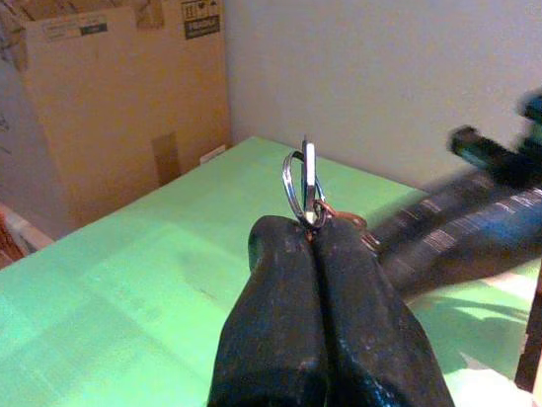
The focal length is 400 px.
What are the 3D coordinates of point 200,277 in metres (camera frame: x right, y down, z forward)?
(-0.070, 0.076, 0.410)

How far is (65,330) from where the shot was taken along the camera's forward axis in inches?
13.98

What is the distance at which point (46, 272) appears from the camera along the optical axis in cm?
42.0

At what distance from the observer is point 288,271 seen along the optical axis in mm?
72

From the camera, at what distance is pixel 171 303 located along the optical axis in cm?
38.1

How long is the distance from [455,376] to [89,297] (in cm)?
33.5

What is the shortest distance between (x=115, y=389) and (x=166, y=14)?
1.497 ft

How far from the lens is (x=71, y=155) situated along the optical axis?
0.488 m

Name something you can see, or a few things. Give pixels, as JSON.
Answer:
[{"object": "silver key ring", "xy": [302, 183]}]

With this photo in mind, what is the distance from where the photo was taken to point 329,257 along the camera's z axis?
0.079 m

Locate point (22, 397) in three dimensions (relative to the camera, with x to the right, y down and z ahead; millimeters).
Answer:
(-187, 146, 302)

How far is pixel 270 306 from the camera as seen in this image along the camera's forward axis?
0.065m

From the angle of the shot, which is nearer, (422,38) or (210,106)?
(422,38)

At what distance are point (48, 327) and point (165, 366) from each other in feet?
0.395

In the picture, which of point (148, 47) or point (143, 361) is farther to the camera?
point (148, 47)

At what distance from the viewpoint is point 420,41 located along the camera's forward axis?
0.486 metres

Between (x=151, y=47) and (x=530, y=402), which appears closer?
(x=530, y=402)

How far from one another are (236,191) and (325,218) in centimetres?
46.0
